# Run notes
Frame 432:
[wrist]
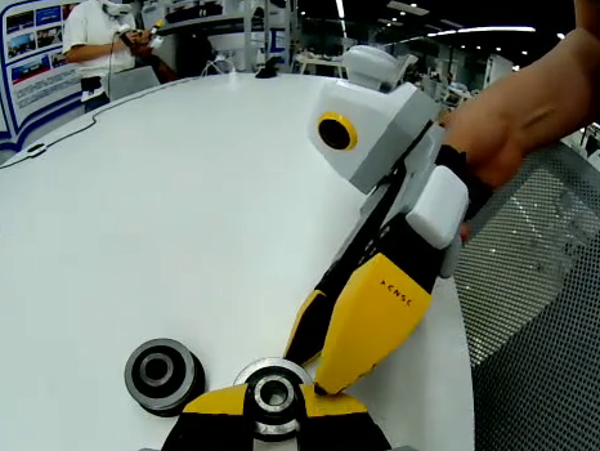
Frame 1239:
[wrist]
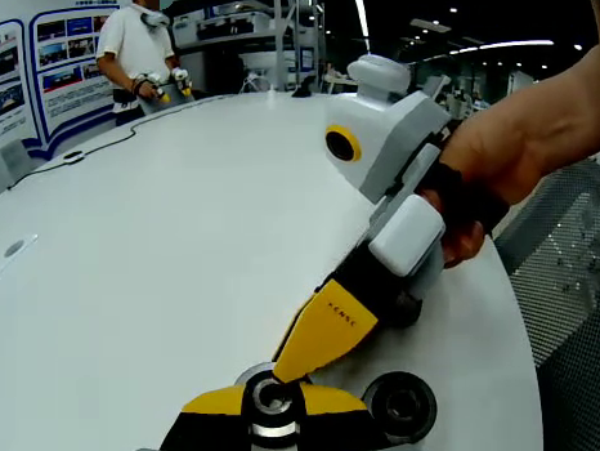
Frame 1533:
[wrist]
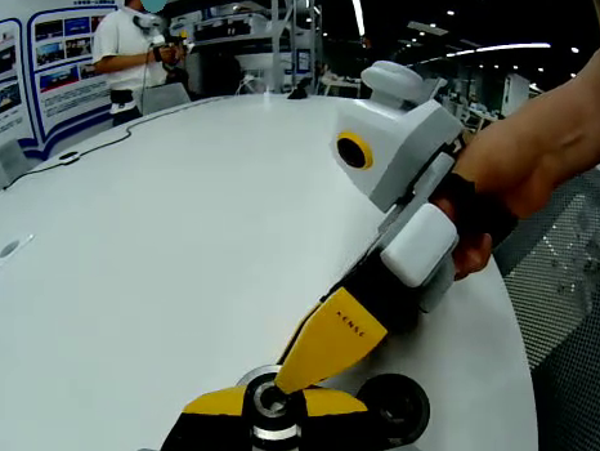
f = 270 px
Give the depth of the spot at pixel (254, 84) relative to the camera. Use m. 1.724 metres
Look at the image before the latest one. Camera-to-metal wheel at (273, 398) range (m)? 0.114 metres
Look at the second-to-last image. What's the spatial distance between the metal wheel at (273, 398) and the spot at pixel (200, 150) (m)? 0.477 metres
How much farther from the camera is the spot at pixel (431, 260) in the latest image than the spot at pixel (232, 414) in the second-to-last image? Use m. 0.030 metres
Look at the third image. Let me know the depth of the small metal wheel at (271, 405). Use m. 0.111 metres
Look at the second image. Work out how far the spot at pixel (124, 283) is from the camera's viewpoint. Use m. 0.193 metres
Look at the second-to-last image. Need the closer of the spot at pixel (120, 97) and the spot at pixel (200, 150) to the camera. the spot at pixel (200, 150)
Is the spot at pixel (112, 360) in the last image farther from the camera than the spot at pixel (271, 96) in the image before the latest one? no
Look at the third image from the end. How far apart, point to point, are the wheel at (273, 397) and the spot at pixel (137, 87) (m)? 1.634 metres
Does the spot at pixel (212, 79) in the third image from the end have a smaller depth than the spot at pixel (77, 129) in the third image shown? yes
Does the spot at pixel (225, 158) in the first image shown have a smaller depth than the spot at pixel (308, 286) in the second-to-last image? no
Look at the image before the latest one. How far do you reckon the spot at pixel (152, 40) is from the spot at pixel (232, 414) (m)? 1.668 metres
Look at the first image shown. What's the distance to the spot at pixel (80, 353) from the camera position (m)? 0.124 metres
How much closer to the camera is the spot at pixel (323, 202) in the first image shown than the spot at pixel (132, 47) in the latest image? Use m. 0.724 metres
